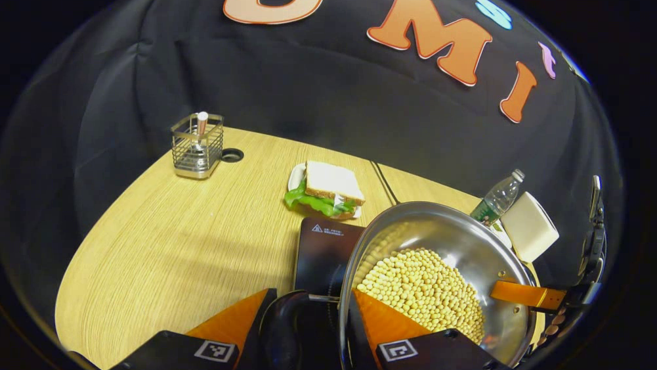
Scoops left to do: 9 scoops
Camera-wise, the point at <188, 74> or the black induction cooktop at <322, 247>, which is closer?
the black induction cooktop at <322, 247>

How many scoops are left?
There are 9 scoops left.

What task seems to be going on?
Handling a pan of beans

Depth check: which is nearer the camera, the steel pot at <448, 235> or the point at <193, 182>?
the steel pot at <448, 235>

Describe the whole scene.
A wooden table holds a small wire basket, a sandwich with lettuce, and a black cooktop with a shiny metal pan full of pale yellow beans. A clear bottle and a white object sit at the right, and orange-tipped gripper parts show in the foreground. Behind the table is a dark cloth with colorful letters on it.

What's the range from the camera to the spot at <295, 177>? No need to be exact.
approximately 383 millimetres

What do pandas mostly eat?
Giant pandas mostly eat bamboo.

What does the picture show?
It shows a wide-angle view of a table with a metal pan of beans, a sandwich and a wire basket in front of a dark backdrop.

